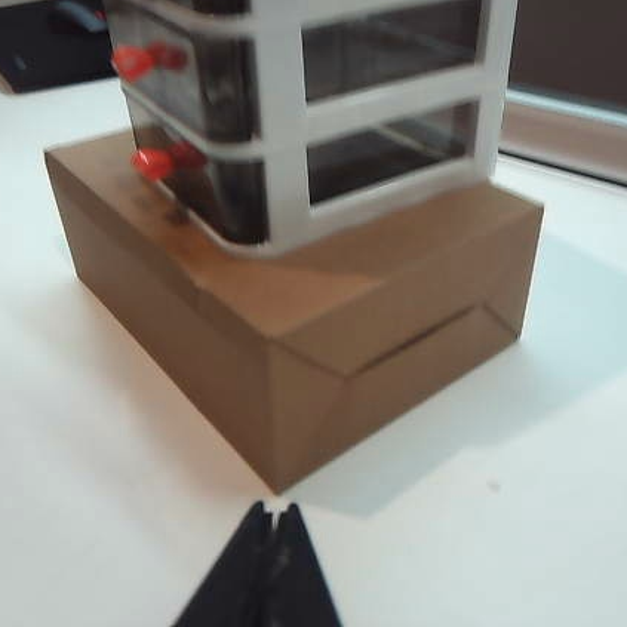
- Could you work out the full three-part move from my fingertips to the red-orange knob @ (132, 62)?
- Left by 0.086 metres, up by 0.005 metres and forward by 0.232 metres.
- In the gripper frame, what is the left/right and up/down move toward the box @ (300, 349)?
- Left by 0.010 metres and down by 0.086 metres.
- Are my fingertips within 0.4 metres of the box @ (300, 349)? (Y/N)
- Y.
